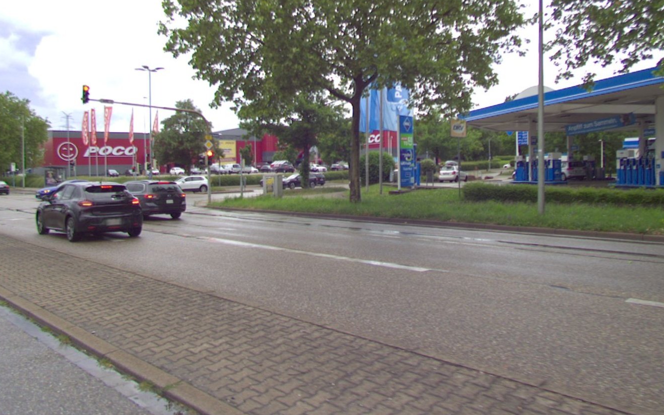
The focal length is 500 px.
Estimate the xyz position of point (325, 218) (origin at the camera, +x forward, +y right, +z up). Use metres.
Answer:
(19.19, -0.23, -0.40)

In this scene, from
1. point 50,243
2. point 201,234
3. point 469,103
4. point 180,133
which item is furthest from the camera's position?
point 180,133

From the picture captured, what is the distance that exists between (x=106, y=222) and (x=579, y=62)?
47.4 ft

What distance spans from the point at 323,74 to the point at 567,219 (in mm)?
7926

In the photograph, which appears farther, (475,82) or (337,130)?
(337,130)

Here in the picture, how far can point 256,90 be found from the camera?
18.2m

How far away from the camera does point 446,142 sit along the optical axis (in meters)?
56.5

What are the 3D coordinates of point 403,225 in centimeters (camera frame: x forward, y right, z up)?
(1655, 237, -59)

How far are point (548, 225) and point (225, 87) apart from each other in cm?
1136

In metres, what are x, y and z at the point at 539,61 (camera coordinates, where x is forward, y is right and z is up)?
(14.15, 6.00, 4.11)

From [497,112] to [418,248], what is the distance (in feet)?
78.2

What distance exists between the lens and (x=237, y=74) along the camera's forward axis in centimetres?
1935

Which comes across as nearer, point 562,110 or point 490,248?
point 490,248

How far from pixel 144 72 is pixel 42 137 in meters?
47.5

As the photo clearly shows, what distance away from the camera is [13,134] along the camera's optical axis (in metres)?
73.3

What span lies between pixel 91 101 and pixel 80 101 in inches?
26.2

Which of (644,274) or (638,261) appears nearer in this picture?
(644,274)

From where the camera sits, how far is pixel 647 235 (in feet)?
38.8

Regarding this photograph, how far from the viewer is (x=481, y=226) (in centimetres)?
1472

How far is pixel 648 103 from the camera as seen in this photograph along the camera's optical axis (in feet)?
91.2

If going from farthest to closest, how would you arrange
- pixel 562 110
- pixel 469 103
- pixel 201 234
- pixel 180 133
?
pixel 180 133
pixel 562 110
pixel 469 103
pixel 201 234

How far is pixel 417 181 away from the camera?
94.5 ft

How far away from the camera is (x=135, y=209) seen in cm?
1221
